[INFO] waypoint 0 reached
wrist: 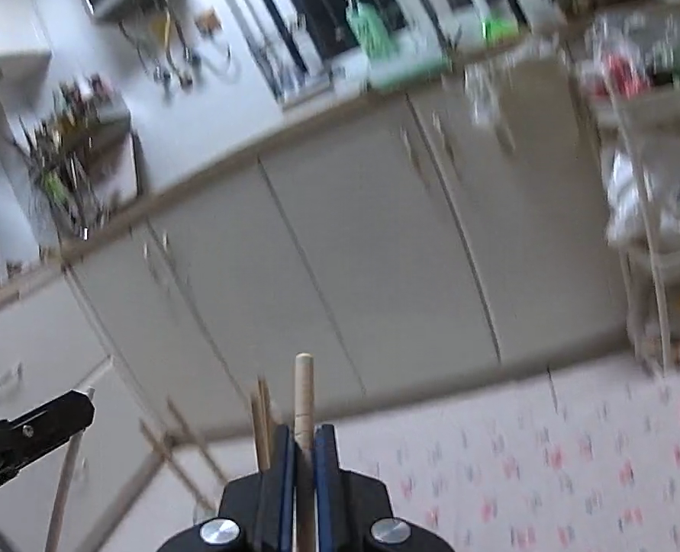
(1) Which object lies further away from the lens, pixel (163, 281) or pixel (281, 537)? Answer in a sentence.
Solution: Ranking pixel (163, 281) and pixel (281, 537) by depth, the farther comes out as pixel (163, 281).
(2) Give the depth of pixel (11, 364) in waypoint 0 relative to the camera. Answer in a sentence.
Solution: Looking through the camera, pixel (11, 364) in waypoint 0 is about 1.02 metres away.
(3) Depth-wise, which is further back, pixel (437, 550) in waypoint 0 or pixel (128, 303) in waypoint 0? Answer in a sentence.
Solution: Checking pixel (437, 550) in waypoint 0 against pixel (128, 303) in waypoint 0, the farther from the camera turns out to be pixel (128, 303) in waypoint 0.
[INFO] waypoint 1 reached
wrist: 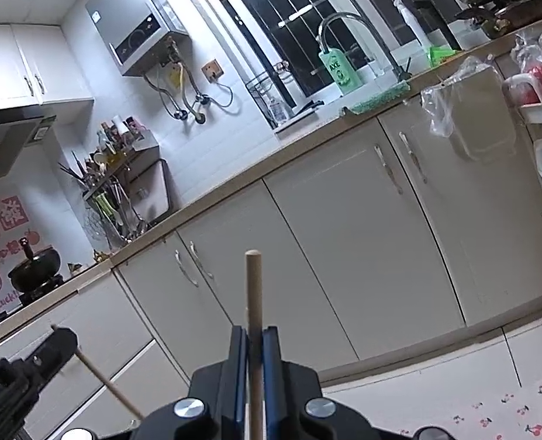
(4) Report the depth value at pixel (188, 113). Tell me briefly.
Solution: In camera coordinates, pixel (188, 113) has a depth of 1.66 metres.
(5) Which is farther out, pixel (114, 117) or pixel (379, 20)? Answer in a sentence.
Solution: Seen from the camera, of pixel (114, 117) and pixel (379, 20) the further one is pixel (114, 117).
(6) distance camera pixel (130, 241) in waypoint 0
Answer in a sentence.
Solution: Looking through the camera, pixel (130, 241) in waypoint 0 is about 1.23 metres away.
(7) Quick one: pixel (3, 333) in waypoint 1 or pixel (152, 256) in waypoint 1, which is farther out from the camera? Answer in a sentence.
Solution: Comparing pixel (3, 333) in waypoint 1 and pixel (152, 256) in waypoint 1, the more distant object is pixel (152, 256) in waypoint 1.
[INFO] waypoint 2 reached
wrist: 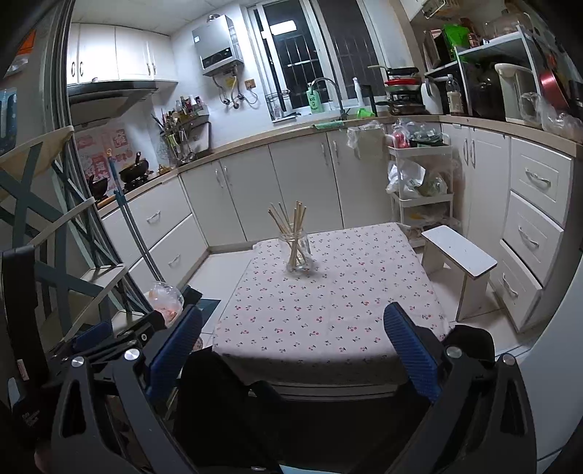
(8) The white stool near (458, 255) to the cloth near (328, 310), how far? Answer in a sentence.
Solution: From the white stool near (458, 255) to the cloth near (328, 310) it is 0.66 metres.
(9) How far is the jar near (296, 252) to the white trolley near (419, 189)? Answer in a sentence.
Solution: Taking depth into account, the jar near (296, 252) and the white trolley near (419, 189) are 0.86 metres apart.
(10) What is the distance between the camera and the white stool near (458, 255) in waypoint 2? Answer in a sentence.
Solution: From where the picture was taken, the white stool near (458, 255) in waypoint 2 is about 0.74 metres away.
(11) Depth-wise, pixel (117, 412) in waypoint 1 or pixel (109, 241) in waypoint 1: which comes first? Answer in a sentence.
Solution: Comparing pixel (117, 412) in waypoint 1 with pixel (109, 241) in waypoint 1, the nearer to the camera is pixel (117, 412) in waypoint 1.
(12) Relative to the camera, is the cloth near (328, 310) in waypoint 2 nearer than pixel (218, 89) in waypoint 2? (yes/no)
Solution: yes
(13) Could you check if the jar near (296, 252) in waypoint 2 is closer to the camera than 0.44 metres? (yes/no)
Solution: no
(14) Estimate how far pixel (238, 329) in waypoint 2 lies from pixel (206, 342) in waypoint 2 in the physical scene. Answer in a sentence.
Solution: The real-world distance between pixel (206, 342) in waypoint 2 and pixel (238, 329) in waypoint 2 is approximately 0.68 metres.
